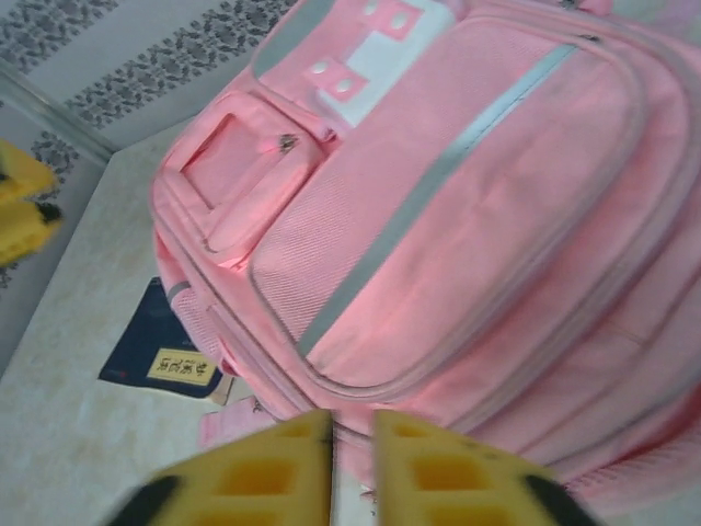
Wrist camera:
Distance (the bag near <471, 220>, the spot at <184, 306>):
25.0 cm.
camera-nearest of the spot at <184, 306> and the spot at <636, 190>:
The spot at <636, 190>.
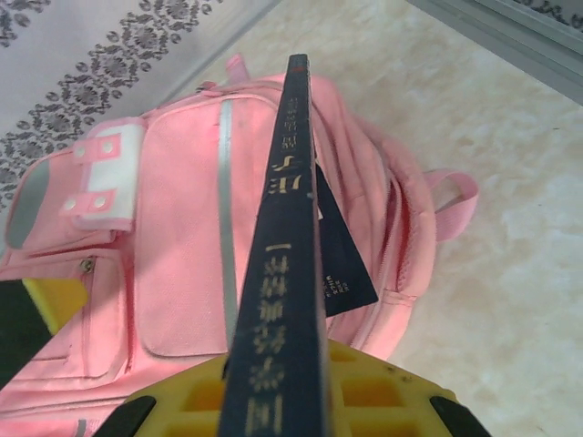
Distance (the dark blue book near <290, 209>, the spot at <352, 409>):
3.9 cm.
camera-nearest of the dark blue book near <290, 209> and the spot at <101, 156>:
The dark blue book near <290, 209>.
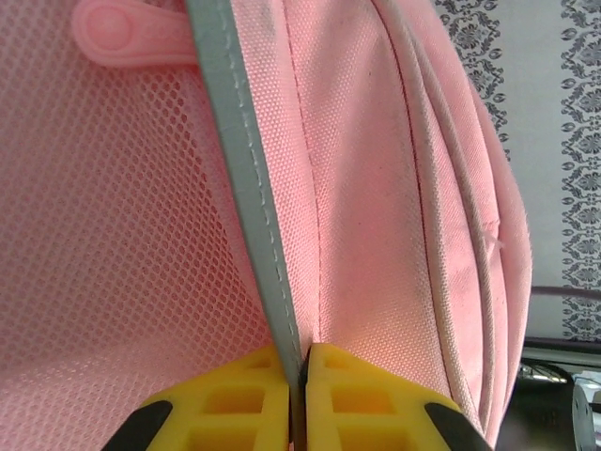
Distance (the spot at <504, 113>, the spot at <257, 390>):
57.7 cm.
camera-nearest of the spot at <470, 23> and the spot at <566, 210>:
The spot at <470, 23>.
